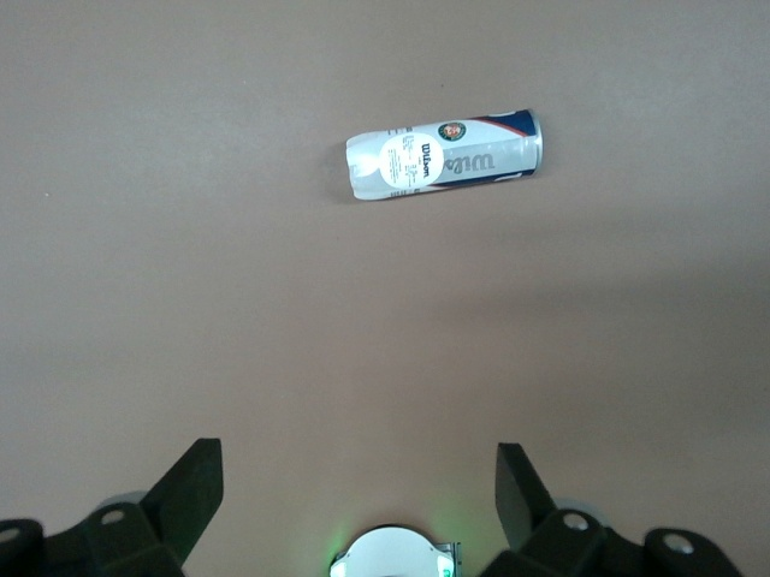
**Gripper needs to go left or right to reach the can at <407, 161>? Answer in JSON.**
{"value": "right"}

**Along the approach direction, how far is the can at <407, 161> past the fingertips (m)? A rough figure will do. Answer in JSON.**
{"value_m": 0.35}

